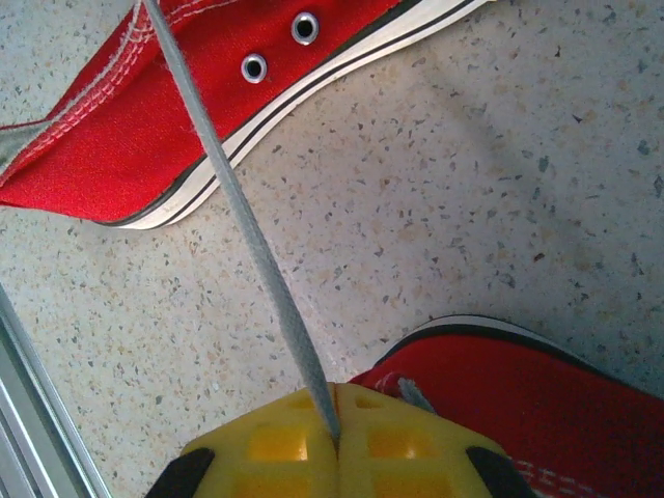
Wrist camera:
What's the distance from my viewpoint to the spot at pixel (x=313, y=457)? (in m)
It's roughly 0.061 metres from the lens.
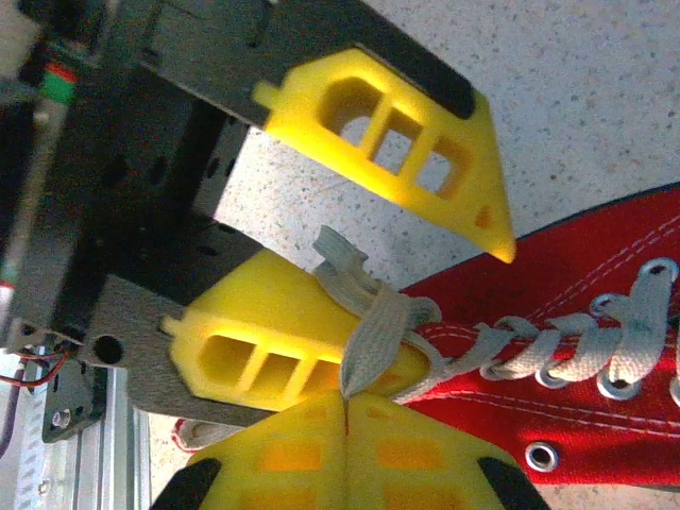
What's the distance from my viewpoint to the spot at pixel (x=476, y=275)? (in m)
It's roughly 0.149 metres from the lens.
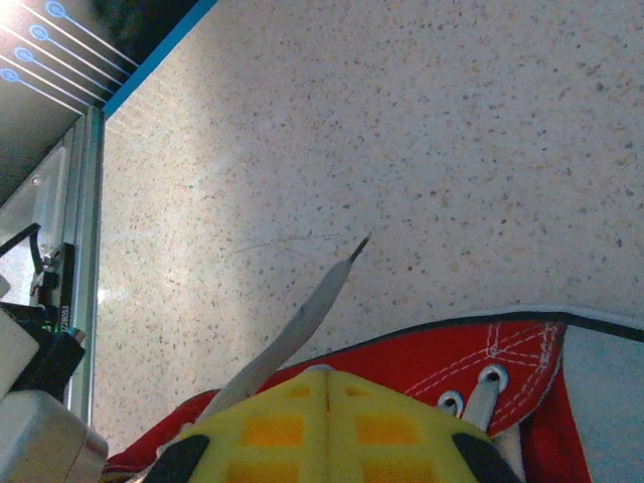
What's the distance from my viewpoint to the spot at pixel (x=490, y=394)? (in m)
It's roughly 0.116 metres from the lens.
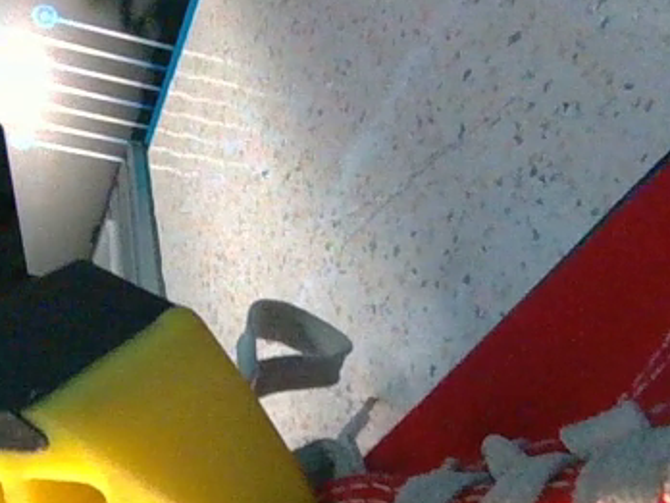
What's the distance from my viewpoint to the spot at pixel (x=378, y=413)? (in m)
It's roughly 0.223 metres from the lens.
